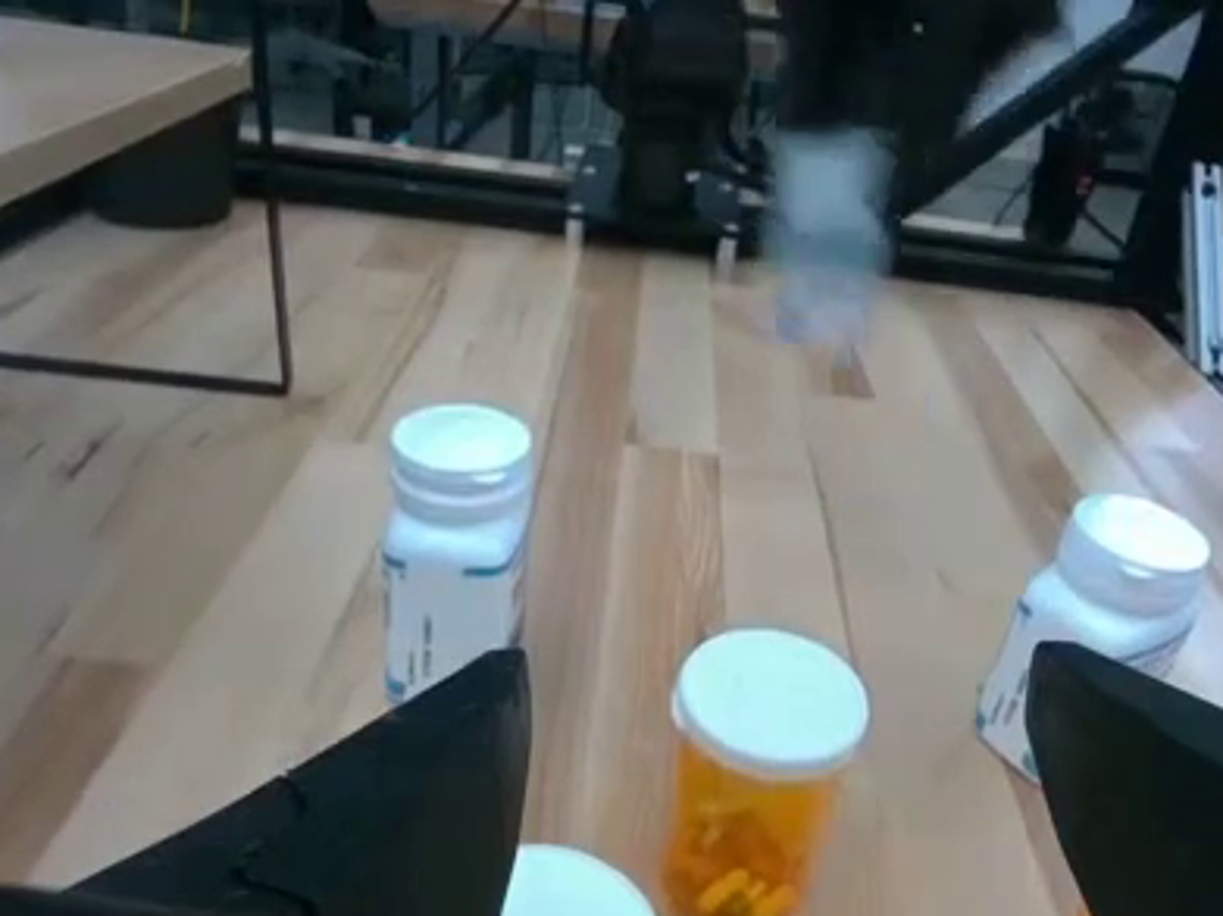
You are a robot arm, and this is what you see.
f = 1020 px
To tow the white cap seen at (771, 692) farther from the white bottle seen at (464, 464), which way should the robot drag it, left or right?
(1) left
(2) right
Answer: (2) right
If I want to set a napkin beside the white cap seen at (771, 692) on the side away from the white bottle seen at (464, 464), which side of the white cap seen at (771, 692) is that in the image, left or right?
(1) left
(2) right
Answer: (2) right
